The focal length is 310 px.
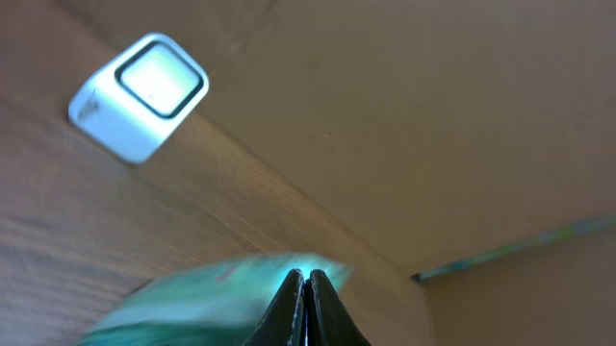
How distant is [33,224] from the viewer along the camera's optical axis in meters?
0.260

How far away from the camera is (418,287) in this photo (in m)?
0.722

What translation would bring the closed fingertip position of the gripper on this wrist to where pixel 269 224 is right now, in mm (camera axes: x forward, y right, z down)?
(372, -54, 44)

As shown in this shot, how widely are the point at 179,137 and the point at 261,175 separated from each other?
14.2cm

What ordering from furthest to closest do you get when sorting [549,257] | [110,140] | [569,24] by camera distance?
[549,257], [569,24], [110,140]

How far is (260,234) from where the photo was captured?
17.51 inches

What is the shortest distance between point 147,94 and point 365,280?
0.469 m

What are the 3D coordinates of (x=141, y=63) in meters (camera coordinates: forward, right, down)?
(0.334, -0.176, -0.117)

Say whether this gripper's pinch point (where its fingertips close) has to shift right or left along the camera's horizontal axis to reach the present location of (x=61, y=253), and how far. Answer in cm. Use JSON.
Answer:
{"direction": "left", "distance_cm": 20.9}

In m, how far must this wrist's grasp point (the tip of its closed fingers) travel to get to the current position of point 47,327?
0.255

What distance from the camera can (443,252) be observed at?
0.676 metres

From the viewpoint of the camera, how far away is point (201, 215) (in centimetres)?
38.8

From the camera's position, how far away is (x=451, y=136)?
0.485 m

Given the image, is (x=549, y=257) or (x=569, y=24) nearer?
(x=569, y=24)

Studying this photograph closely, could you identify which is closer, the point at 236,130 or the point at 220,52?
the point at 220,52

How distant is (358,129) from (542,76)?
0.252 meters

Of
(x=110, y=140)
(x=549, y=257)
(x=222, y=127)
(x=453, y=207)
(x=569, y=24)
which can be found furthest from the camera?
(x=549, y=257)

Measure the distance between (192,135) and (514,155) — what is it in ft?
1.633

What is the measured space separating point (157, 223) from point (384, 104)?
0.344 meters

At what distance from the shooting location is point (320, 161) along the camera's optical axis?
541mm

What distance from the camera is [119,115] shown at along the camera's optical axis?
315 millimetres

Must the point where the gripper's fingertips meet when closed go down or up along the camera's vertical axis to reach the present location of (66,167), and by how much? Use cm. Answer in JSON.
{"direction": "up", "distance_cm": 3.9}

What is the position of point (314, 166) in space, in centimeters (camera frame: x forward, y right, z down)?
(54.7, 1.6, -0.9)

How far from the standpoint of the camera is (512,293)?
0.655m

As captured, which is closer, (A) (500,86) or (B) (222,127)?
(A) (500,86)

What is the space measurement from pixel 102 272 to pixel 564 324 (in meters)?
0.757

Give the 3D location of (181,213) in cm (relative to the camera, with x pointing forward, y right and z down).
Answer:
(36.8, -14.6, 5.0)
